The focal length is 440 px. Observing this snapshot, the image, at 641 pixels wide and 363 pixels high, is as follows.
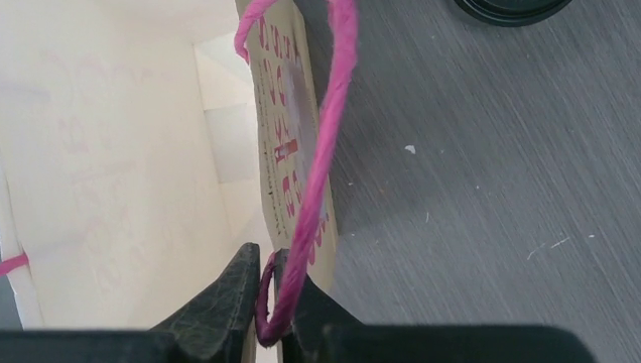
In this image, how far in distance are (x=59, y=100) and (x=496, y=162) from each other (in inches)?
13.68

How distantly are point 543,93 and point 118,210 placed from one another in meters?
0.35

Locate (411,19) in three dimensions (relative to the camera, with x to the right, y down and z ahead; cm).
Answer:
(7.8, -14.0, 39.1)

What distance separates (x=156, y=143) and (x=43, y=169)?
10.5cm

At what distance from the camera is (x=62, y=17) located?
0.789ft

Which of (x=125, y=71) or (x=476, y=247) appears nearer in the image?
(x=125, y=71)

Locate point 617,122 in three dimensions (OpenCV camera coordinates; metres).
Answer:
(0.243, -0.048, 0.387)

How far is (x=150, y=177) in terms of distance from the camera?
0.31m

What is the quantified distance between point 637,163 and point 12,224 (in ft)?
1.50

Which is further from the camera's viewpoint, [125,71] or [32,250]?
[125,71]

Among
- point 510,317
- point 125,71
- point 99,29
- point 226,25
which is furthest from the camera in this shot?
point 510,317

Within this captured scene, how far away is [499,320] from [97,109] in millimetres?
392

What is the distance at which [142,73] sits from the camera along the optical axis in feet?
1.02

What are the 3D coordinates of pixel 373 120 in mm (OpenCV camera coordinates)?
(47, -56, 409)

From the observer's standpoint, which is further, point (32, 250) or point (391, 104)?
point (391, 104)

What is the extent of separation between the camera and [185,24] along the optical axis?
342 millimetres

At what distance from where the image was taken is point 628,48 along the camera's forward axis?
1.236 ft

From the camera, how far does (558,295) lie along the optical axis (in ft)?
1.36

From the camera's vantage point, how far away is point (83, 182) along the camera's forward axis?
249mm

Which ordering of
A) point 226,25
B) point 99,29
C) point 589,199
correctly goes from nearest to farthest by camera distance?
point 99,29
point 226,25
point 589,199

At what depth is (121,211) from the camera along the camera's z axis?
0.914 feet

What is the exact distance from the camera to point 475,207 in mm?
411
